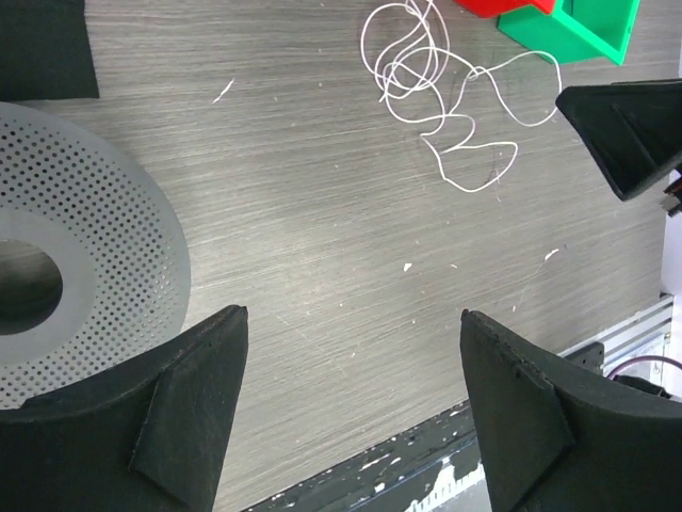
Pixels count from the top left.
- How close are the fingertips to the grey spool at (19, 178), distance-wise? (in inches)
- The distance separating the grey spool at (19, 178) from the fingertips is 8.5 inches.
